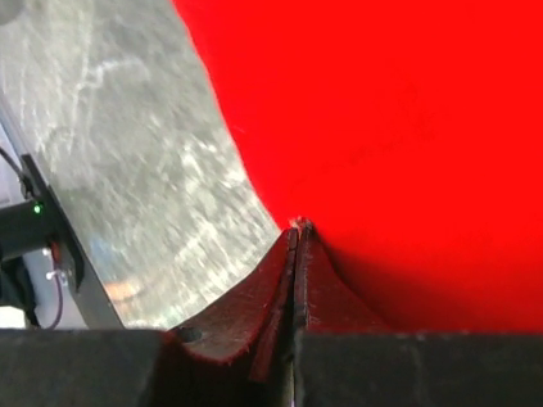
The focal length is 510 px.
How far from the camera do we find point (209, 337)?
0.248 ft

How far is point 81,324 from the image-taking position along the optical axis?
696 millimetres

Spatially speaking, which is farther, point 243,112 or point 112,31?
point 112,31

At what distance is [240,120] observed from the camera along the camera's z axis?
0.189m

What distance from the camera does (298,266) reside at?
0.376ft

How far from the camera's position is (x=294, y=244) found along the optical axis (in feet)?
0.431

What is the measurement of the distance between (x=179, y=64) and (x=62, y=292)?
1.867 feet

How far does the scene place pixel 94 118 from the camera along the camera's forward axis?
0.422m

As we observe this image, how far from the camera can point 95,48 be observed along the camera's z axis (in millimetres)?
373

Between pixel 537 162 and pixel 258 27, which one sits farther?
pixel 258 27

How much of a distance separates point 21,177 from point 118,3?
1.480ft

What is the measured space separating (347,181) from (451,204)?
35 millimetres

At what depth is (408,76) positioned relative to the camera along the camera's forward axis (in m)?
0.135

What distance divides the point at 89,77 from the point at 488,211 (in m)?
0.355

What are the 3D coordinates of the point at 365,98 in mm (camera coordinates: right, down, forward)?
(28, -31, 148)

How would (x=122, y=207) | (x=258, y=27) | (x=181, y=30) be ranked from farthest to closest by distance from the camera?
1. (x=122, y=207)
2. (x=181, y=30)
3. (x=258, y=27)

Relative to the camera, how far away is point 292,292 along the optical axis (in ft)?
0.335

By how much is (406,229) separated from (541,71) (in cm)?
5.6

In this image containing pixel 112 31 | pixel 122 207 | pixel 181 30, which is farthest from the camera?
pixel 122 207

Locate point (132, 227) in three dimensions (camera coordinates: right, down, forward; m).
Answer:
(-0.110, 0.019, 0.416)

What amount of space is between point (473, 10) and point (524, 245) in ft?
0.196

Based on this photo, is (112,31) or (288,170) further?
(112,31)

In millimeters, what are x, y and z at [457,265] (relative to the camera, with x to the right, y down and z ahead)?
(51, 17, 135)
